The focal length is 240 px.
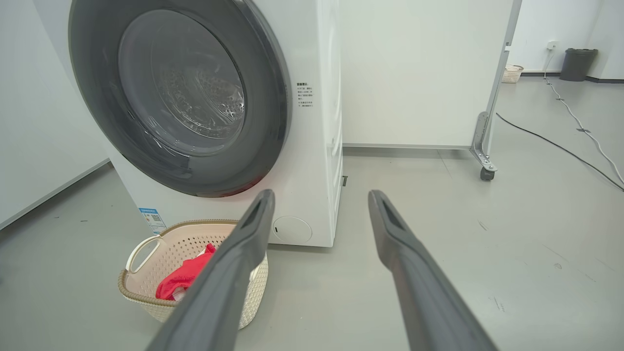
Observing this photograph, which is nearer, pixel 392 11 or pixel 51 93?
pixel 392 11

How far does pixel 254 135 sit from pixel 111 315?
57.1cm

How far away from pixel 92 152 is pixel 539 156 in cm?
216.8

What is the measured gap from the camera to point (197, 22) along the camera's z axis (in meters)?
0.403

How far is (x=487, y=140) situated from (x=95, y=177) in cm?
193.3

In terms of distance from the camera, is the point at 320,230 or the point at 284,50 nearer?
the point at 284,50

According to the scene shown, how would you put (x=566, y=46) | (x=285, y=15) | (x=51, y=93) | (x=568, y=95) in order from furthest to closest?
1. (x=566, y=46)
2. (x=568, y=95)
3. (x=51, y=93)
4. (x=285, y=15)

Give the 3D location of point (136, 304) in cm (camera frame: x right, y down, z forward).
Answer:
(-43.8, 32.7, 58.4)

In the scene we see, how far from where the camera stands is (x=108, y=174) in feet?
4.133

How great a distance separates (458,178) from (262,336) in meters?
0.908

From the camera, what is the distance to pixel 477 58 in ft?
2.782

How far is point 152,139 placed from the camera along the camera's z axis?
21.95 inches

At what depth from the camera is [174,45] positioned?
1.563 ft

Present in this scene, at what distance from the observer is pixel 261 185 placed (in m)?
0.576

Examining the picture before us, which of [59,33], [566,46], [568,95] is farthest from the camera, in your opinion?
[566,46]

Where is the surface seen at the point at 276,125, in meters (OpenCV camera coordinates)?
(-0.064, -0.088, 0.438)

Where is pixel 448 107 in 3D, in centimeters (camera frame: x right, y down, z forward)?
(55.5, -27.0, 96.5)

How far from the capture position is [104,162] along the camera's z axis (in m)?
1.256

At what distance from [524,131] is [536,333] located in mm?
1271

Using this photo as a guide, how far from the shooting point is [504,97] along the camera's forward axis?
187.6cm

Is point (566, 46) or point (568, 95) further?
point (566, 46)

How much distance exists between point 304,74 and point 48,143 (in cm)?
123.1

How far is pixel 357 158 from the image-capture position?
1.179 meters
